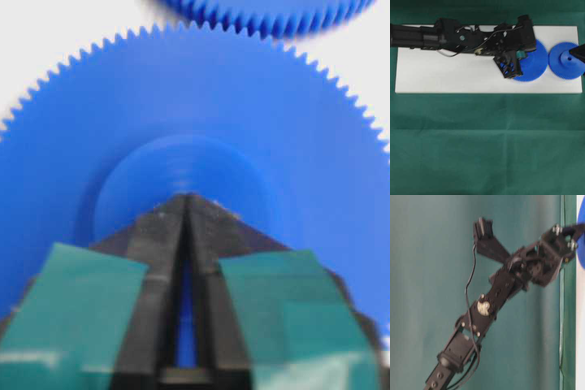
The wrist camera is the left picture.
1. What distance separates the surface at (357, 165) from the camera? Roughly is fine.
17 cm
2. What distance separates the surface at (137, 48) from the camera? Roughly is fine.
17 cm
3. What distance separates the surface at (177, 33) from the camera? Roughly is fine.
17 cm
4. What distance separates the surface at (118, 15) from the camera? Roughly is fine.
18 cm
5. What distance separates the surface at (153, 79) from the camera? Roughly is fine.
17 cm
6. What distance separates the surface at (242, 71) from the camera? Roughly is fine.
17 cm
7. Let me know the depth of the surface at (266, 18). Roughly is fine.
18 cm
